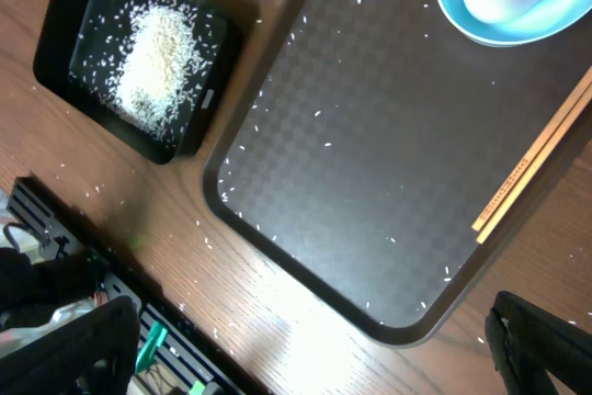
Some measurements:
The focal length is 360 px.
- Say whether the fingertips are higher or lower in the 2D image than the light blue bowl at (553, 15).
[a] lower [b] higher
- a
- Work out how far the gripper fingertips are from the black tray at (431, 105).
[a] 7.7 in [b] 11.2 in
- b
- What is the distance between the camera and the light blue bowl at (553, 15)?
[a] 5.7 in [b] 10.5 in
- b
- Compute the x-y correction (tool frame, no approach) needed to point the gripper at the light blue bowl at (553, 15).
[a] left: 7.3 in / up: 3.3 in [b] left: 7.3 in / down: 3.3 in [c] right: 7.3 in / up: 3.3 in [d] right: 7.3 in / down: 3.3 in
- c
